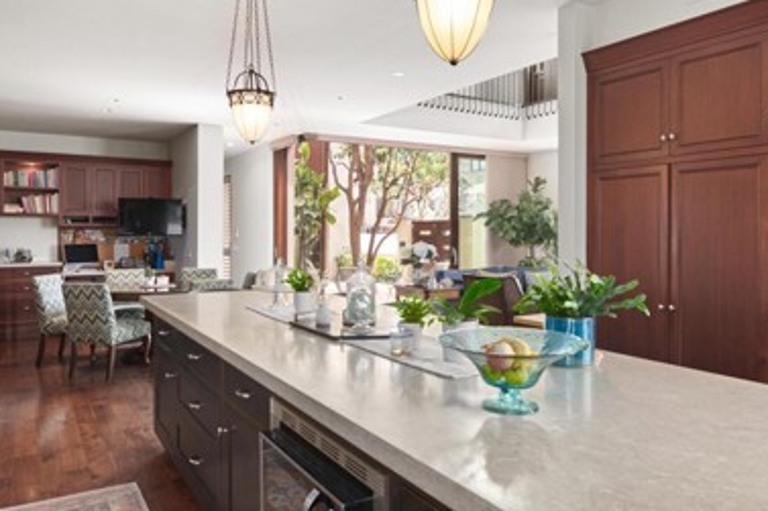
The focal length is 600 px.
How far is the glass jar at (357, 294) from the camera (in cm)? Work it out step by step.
Edge pixels: (360, 265), (360, 331)
Physical size ≈ 27.1 cm
Size in the image = 331 - 265 = 66 px
Distance = focal length · physical size / size in the image = 600 · 27.1 / 66 = 246.4 cm
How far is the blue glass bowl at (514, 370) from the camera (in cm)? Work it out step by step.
Edge pixels: (440, 339), (588, 346)
Physical size ≈ 32.4 cm
Size in the image = √((588 - 440)² + (346 - 339)²) = 148 px
Distance = focal length · physical size / size in the image = 600 · 32.4 / 148 = 131.4 cm
